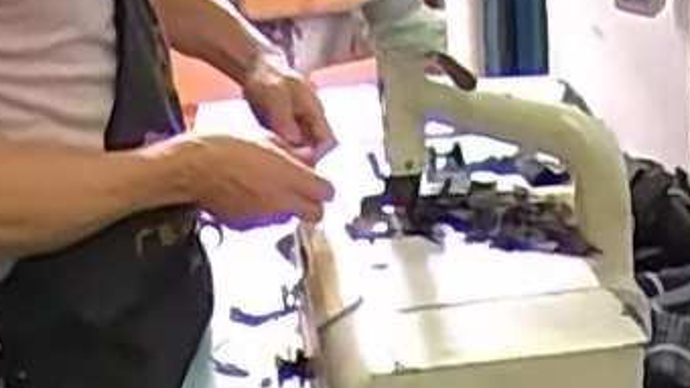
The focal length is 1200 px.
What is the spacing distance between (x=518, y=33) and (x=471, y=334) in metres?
1.271

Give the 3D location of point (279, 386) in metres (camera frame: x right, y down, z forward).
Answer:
(-0.054, 0.158, 0.980)

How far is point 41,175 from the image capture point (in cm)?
83.4

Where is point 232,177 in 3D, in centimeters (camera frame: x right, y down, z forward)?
(-8.5, -1.2, 91.8)

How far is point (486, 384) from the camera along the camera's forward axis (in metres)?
0.784

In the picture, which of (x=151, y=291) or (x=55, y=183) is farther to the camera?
(x=151, y=291)

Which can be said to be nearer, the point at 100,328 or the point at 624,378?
the point at 624,378

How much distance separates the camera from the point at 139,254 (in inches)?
37.15

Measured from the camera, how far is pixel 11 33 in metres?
0.843

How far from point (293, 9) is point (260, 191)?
186.5cm

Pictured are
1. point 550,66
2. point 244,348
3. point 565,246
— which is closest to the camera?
point 565,246

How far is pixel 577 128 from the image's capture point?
0.891m

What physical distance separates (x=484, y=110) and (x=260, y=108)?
0.209 meters

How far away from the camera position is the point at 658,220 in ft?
3.764

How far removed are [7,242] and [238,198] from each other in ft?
0.601

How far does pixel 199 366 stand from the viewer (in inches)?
40.50

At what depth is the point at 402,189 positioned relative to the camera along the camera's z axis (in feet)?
3.165

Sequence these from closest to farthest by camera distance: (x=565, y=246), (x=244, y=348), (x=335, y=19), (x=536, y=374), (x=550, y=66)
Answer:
(x=536, y=374), (x=565, y=246), (x=244, y=348), (x=550, y=66), (x=335, y=19)

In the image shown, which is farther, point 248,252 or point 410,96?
point 248,252

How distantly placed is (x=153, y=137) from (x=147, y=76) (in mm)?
49

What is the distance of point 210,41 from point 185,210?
8.27 inches

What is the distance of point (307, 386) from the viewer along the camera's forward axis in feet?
3.155

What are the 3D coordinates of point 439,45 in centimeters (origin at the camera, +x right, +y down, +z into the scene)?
(7.0, -10.9, 88.5)
